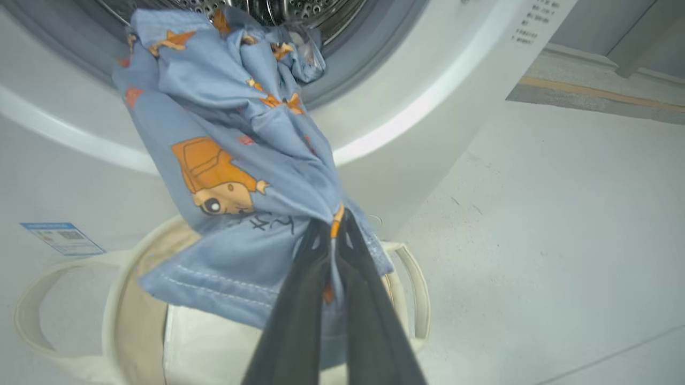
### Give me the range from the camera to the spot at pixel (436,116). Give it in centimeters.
about 30.9 cm

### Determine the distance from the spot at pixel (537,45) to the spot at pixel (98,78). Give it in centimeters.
about 41.2 cm

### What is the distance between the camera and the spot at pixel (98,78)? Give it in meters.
about 0.226 m

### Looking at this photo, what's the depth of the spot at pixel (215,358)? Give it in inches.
about 12.9 in

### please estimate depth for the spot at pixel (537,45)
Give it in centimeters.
about 25.3 cm

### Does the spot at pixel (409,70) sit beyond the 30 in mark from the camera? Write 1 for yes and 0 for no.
0

